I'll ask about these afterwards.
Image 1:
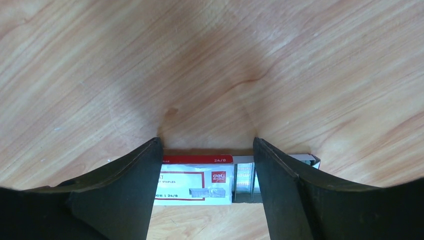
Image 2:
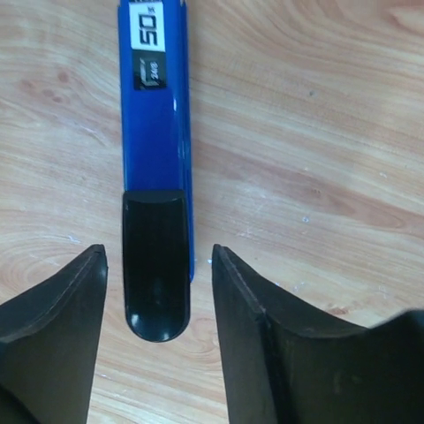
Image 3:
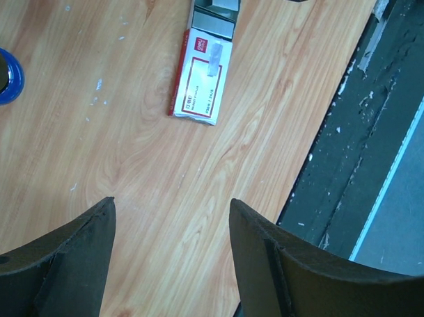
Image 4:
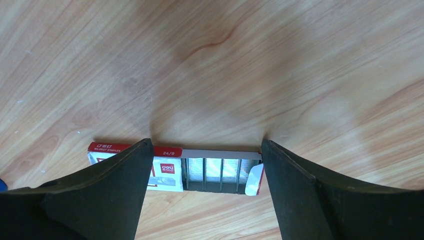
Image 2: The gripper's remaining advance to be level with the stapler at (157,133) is 30 millimetres.
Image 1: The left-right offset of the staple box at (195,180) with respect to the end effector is 4 millimetres to the left.
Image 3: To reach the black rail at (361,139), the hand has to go right.
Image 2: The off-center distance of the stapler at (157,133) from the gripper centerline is 5 millimetres to the right.
